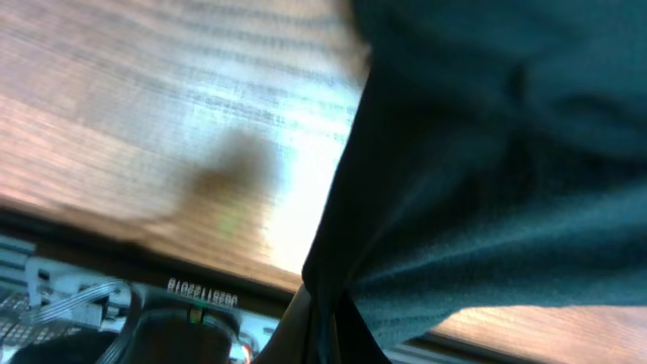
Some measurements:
**How distant is the spot at 89,324 from the spot at 102,79? Measure in centimetres. Roughly is fine. Leave out the unit.**
18

**How distant is the spot at 609,325 from the spot at 420,64? Measure in centimetres. Roughly is fine. Leave out the unit.**
29

**How distant is the spot at 534,190 from the spot at 228,242? Measure in centimetres. Roughly is fine. Leave out the unit.**
18

